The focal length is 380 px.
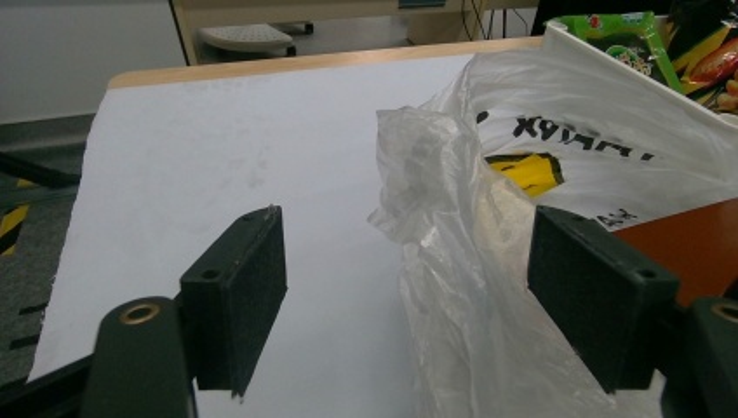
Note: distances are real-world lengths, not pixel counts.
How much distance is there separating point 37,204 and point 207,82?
1.04 meters

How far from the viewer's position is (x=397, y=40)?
2.03m

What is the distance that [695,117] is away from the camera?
0.25 metres

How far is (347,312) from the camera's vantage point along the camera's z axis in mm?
212

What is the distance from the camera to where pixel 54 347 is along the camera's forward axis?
0.614ft

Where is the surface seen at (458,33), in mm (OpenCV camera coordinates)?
(395, -756, 1631)

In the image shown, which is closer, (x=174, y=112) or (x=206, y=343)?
(x=206, y=343)

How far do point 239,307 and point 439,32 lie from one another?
1931 millimetres

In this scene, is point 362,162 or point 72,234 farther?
point 362,162

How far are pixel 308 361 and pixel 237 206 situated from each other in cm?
12.5

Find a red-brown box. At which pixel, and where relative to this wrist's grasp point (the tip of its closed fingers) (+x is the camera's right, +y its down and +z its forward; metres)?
(695, 242), offset (0.152, 0.011, 0.073)

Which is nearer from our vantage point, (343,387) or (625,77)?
(343,387)

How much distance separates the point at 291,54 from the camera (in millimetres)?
1811

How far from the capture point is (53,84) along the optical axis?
3.809ft

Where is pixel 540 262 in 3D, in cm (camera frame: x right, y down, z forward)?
(4.4, 1.4, 9.6)

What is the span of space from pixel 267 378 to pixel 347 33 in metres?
2.14

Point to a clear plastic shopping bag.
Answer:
[462, 262]

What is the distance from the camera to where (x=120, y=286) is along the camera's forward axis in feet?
0.70

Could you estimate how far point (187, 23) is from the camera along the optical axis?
1232 mm
